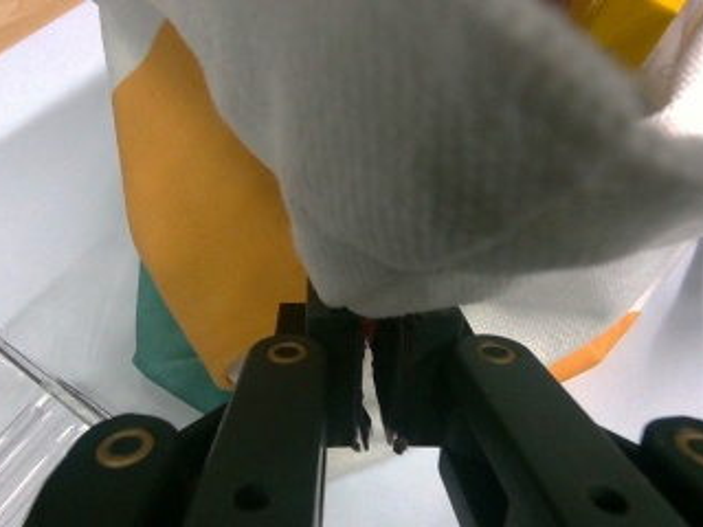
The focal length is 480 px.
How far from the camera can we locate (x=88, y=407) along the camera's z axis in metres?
0.167

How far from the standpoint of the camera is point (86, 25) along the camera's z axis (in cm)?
26.5

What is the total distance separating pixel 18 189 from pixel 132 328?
0.094 meters

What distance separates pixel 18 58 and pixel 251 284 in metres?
0.230

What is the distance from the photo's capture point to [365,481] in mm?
164

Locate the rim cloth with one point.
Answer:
[466,207]

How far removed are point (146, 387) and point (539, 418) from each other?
151 mm

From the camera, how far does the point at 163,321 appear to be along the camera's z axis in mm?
165

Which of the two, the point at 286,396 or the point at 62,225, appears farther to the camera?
the point at 62,225

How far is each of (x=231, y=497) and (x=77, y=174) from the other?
214 millimetres

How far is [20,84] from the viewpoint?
240 millimetres

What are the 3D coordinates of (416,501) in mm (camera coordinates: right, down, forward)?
(22, 81, 162)

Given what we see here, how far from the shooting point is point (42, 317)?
0.182 m

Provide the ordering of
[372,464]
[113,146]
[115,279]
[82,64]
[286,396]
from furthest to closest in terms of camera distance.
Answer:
[82,64]
[113,146]
[115,279]
[372,464]
[286,396]

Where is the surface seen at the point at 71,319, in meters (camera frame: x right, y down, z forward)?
(-0.112, 0.022, 0.182)

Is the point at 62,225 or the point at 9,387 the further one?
the point at 62,225

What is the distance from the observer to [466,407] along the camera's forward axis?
71 millimetres

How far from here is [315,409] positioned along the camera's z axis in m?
0.062
